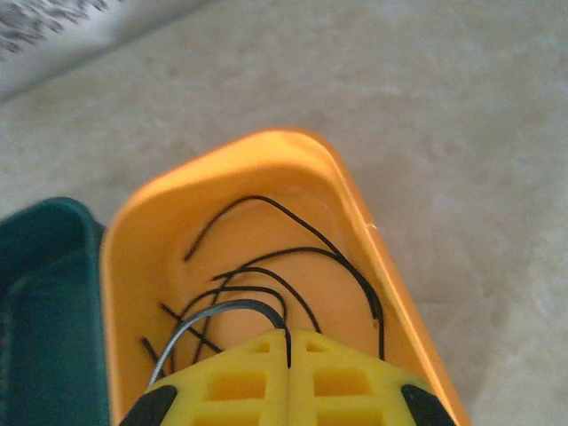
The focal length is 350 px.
the surface at (209, 368) depth estimate: 70 mm
depth gap the surface at (136, 125) vs the surface at (13, 272): 52 mm
dist the surface at (13, 272) to the surface at (209, 74): 259 mm
the surface at (299, 300) z-depth: 238 mm
